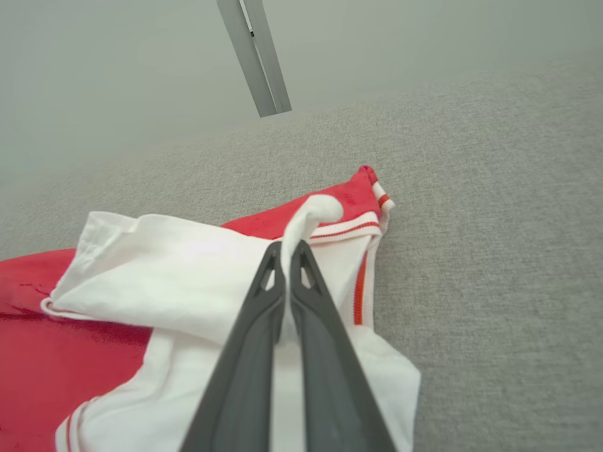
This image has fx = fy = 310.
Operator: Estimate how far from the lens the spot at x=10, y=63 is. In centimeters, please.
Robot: 62.5 cm
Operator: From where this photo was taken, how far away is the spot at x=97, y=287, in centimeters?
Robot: 12.9 cm
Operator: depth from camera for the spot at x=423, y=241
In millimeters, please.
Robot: 164 mm
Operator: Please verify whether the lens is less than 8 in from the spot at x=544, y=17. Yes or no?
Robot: No
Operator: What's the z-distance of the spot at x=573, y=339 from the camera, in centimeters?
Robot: 11.8 cm
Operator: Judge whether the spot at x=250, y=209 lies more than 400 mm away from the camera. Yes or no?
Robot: No
